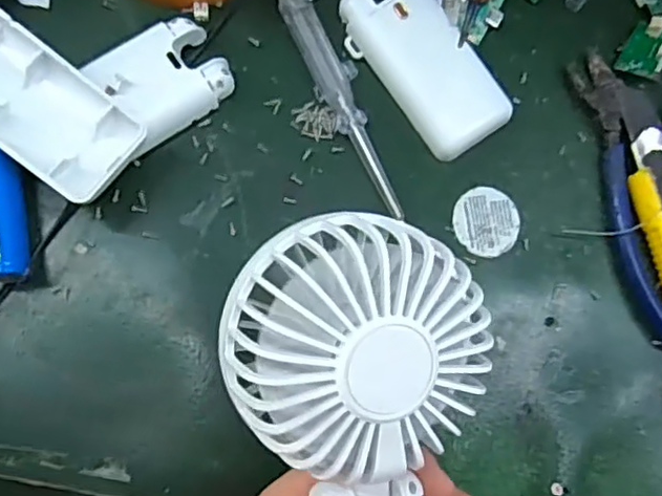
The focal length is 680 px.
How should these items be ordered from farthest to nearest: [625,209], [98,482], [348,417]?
[625,209] > [98,482] > [348,417]

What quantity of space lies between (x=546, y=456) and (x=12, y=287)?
0.256 m

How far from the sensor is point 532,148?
0.342 m

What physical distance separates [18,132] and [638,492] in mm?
321

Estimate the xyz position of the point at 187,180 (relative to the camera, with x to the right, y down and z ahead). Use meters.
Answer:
(-0.065, -0.029, 0.329)

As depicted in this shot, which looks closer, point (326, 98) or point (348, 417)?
point (348, 417)

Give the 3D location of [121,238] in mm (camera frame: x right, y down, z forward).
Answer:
(-94, -2, 321)

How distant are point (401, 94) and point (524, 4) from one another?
8.4 cm

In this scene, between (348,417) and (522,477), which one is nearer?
(348,417)

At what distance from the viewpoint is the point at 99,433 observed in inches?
11.84

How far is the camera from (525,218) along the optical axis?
13.13 inches

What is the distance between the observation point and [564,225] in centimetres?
33.3

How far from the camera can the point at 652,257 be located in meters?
0.328

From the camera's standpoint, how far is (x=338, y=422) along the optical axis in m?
0.202

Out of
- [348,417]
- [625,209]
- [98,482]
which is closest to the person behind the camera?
[348,417]

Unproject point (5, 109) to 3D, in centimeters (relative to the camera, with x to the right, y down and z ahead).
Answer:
(-13.2, -5.4, 30.1)

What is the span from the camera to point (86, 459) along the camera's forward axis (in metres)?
0.298

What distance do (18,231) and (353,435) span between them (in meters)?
0.184

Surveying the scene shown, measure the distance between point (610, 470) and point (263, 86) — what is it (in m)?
0.249

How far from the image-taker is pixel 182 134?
0.332 metres

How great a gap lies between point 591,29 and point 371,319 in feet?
0.778

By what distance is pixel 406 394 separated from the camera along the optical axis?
0.681 feet

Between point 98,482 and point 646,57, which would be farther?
point 646,57
